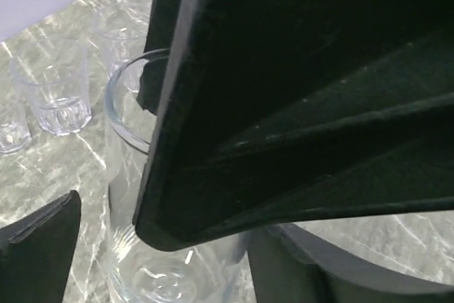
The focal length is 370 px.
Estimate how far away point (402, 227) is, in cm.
38.6
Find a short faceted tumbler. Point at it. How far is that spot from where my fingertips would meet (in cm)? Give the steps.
Where the fingertips would meet: pixel (161, 204), depth ≈ 14.9 cm
Short faceted tumbler: pixel (49, 67), depth ≈ 53.0 cm
Ahead = object depth - fingertip depth = 53.0 - 14.9 = 38.1 cm
Right of the fingertips ≈ -17.8 cm
Down from the fingertips ≈ -15.4 cm
Straight-line distance = √(ahead² + right² + down²) = √(38.1² + (-17.8)² + (-15.4)²) = 44.8 cm
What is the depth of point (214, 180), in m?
0.07
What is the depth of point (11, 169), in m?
0.42
